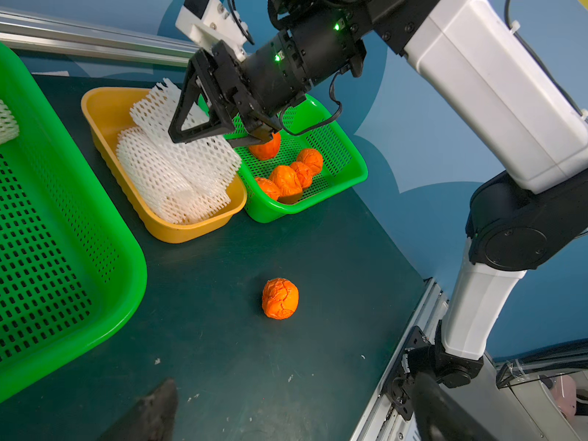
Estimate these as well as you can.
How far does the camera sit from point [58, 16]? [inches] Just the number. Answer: 15.3
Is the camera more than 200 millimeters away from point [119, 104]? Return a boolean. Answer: True
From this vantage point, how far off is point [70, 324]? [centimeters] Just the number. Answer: 26.6
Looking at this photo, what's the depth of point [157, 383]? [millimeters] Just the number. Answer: 279
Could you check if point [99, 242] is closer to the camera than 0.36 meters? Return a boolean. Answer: True
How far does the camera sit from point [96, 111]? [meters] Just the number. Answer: 0.364
